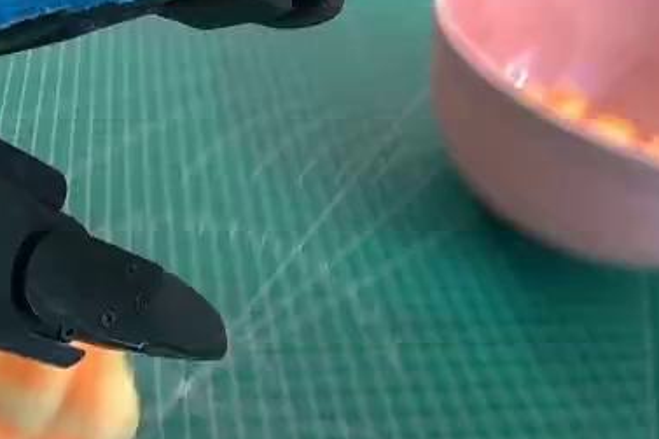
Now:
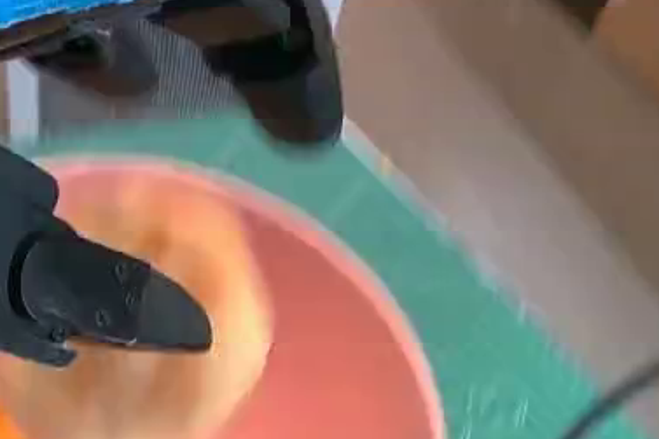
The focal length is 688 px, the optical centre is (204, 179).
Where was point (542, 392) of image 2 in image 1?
out of view
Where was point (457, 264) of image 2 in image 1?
out of view
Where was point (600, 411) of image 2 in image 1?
out of view
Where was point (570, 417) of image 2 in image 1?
out of view
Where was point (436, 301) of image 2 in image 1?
out of view
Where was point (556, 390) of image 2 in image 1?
out of view
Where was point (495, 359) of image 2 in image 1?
out of view
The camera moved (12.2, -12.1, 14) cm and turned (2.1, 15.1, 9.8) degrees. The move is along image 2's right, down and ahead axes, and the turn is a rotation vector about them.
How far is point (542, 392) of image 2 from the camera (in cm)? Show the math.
Same point in image 1: out of view, so can't triangulate
Depth by eye ≈ 33.4 cm
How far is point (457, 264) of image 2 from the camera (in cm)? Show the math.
Same point in image 1: out of view, so can't triangulate
Depth by eye ≈ 39.9 cm
